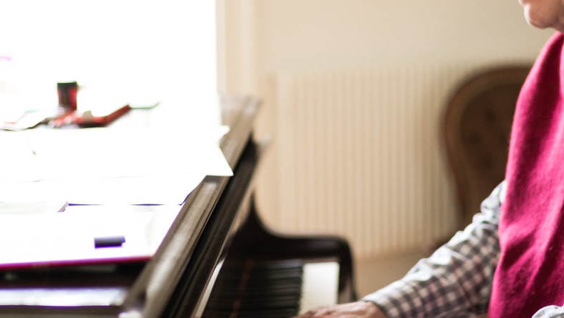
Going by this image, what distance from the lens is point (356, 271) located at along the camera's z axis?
378 cm

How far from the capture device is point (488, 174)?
3.71m

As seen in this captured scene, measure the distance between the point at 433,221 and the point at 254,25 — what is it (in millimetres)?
1135

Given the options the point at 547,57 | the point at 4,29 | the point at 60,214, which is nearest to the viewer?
the point at 60,214

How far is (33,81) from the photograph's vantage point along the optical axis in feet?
10.5

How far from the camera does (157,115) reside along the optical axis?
1818 mm

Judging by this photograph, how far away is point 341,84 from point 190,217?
2.49m

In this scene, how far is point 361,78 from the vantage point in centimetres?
352

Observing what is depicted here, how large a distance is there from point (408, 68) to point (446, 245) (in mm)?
2075

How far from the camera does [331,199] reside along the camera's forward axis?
354cm

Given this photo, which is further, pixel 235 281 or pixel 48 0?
pixel 48 0

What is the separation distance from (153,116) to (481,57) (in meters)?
2.43

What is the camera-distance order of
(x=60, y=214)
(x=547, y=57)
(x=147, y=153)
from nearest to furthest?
(x=60, y=214)
(x=147, y=153)
(x=547, y=57)

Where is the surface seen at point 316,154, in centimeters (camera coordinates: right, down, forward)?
(12, -2, 346)

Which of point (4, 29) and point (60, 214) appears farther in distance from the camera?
point (4, 29)

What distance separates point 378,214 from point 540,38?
1.17 meters

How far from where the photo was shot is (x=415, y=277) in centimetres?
159

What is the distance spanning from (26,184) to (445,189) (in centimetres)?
288

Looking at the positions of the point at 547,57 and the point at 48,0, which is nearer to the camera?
the point at 547,57

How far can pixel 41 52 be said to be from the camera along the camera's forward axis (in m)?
3.21

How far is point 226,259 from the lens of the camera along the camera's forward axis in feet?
5.60

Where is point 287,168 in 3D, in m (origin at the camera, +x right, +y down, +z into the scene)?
(0.02, 0.03, 3.42)

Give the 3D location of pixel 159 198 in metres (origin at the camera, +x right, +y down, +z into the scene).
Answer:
(-0.14, 0.04, 1.08)
